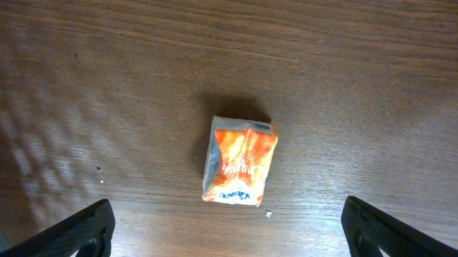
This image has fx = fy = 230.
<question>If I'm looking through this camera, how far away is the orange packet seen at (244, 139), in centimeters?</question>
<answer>17.5 centimeters</answer>
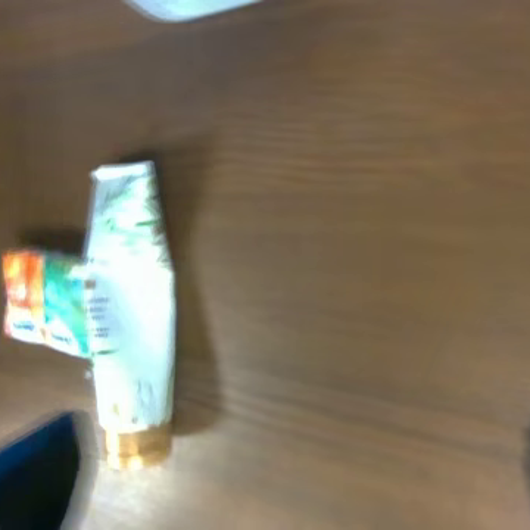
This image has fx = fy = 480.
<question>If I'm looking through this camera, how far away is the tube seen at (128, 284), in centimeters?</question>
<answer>32.8 centimeters</answer>
